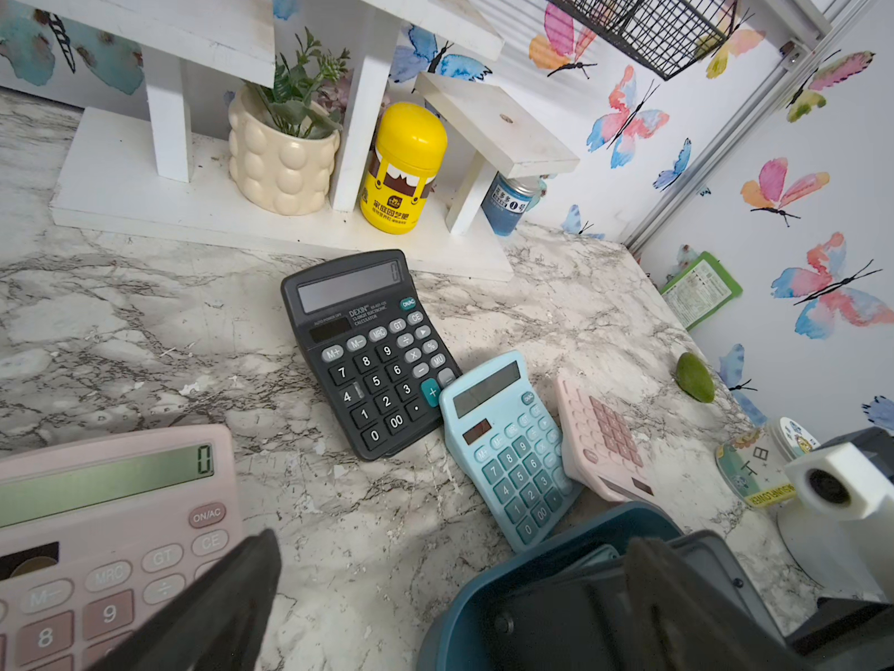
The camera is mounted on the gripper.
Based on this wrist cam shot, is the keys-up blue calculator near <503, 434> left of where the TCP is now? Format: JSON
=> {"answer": false}
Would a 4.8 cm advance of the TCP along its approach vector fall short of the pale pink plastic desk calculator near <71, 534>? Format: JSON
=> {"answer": true}
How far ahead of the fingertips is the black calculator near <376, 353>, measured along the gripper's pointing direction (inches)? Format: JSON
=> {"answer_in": 8}
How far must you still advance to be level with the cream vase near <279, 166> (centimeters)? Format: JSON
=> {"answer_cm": 32}
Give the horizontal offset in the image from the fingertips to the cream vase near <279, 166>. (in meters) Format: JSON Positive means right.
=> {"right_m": -0.16}
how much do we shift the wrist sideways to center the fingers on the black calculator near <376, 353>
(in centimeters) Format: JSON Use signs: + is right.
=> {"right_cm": -6}
